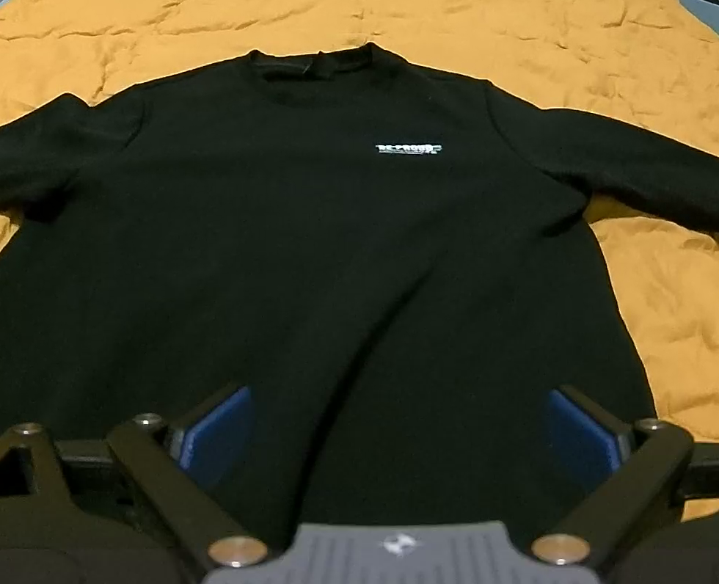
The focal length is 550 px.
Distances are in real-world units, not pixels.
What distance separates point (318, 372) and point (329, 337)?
28mm

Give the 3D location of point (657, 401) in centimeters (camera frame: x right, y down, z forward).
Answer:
(20.3, 7.9, 33.6)

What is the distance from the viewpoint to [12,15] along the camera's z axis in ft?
2.69

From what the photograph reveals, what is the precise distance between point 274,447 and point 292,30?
661mm

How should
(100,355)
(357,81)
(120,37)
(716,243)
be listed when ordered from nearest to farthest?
(100,355), (716,243), (357,81), (120,37)

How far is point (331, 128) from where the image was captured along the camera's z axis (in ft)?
1.76

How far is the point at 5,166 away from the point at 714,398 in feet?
2.18

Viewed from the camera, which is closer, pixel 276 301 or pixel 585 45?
pixel 276 301

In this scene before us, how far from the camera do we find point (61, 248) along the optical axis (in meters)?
0.40

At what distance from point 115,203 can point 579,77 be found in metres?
0.60

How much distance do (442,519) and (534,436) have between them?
0.248 ft

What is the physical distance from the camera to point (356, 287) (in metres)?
0.38

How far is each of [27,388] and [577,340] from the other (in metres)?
0.37

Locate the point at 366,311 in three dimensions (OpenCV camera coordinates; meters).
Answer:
(0.004, 0.013, 0.359)

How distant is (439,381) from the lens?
32.8 cm

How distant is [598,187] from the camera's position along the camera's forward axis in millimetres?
473

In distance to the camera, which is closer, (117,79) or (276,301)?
(276,301)

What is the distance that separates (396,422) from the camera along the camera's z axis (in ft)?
1.01

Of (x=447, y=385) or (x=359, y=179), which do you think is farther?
(x=359, y=179)

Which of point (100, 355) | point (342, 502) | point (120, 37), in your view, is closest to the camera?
point (342, 502)

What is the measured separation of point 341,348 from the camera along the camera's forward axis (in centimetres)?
33.7

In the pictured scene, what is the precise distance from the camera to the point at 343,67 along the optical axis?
2.058 feet

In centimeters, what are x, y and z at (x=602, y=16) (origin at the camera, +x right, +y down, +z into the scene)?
(44.9, -51.6, 86.8)
